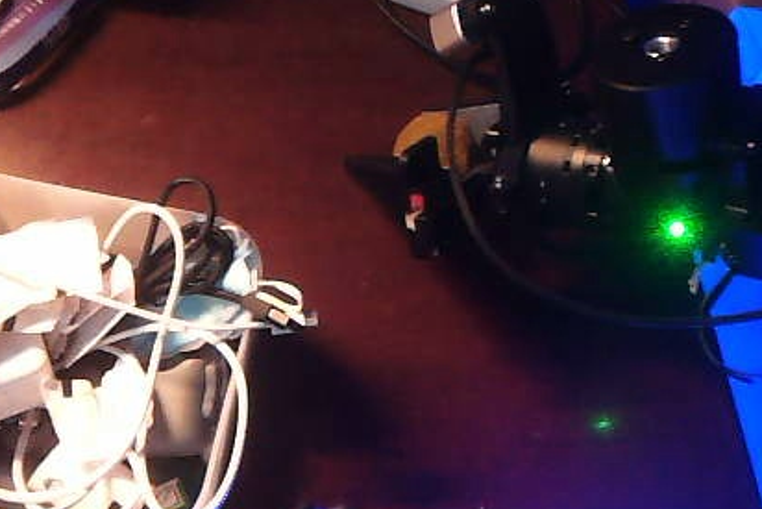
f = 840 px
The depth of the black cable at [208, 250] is 40 centimeters.
